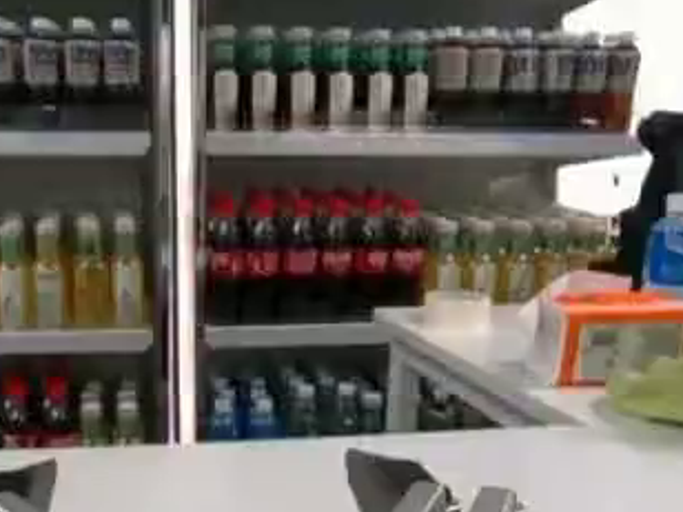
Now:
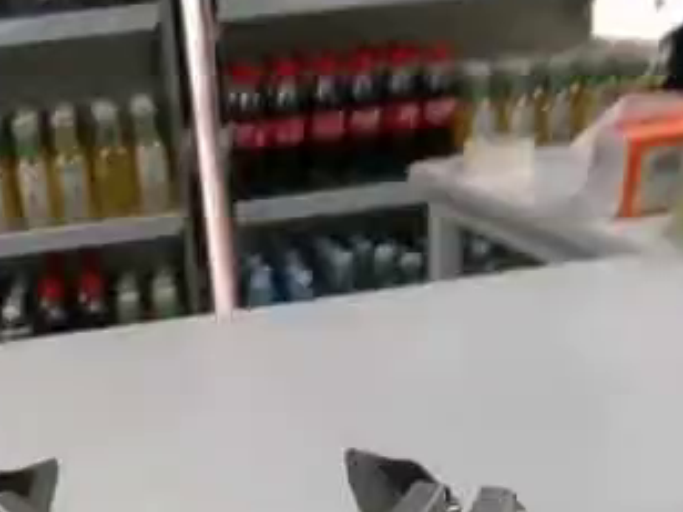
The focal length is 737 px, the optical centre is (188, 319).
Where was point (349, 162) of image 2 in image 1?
[318, 298]
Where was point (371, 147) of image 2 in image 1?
[341, 286]
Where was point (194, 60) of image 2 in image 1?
[179, 187]
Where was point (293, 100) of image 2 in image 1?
[270, 234]
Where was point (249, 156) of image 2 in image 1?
[223, 282]
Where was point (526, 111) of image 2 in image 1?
[489, 268]
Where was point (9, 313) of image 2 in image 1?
out of view
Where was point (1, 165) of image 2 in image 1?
out of view
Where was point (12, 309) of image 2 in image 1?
out of view
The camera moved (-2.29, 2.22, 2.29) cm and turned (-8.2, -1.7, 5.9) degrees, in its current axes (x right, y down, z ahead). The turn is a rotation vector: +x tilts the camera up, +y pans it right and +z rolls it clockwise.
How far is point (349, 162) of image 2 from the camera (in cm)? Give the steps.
In image 1: (318, 298)
Lens distortion: small
Corrected for the turn = (318, 298) rotated by (8.2, 1.7, -5.9) degrees = (334, 176)
Disparity in x = 334 - 349 = -15 px
Pixels from centre = 334 - 188 = 146 px
Depth = (focal length * move right - pixels from centre * move ahead) / disparity = (737 * (-2.29) - 146 * 2.29) / (-15) = (-1687.73 - 334.34) / (-15) = -2022.07 / (-15) = 134.8 cm
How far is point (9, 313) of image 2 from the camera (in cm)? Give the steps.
In image 1: out of view, so can't triangulate
Depth by eye: about 137.1 cm
